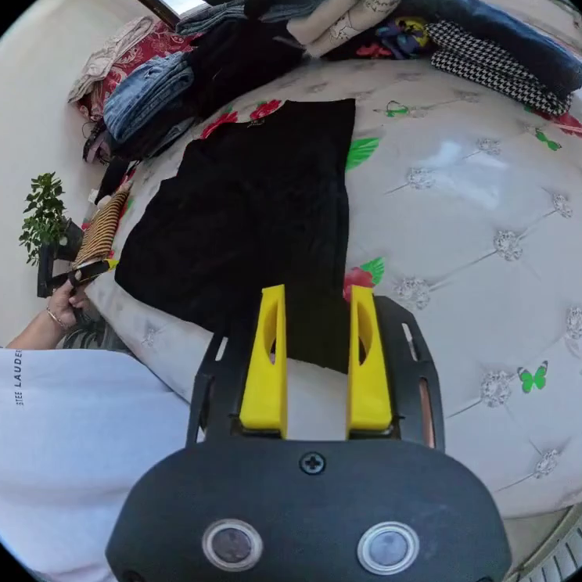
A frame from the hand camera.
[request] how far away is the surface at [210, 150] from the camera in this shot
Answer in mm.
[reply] 499mm
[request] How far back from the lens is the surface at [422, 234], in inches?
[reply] 8.9in
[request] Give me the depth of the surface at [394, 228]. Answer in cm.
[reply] 24.4cm
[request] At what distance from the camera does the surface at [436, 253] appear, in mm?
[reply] 214mm
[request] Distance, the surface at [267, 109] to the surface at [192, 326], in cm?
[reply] 55.5cm
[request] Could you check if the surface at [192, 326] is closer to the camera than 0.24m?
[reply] No
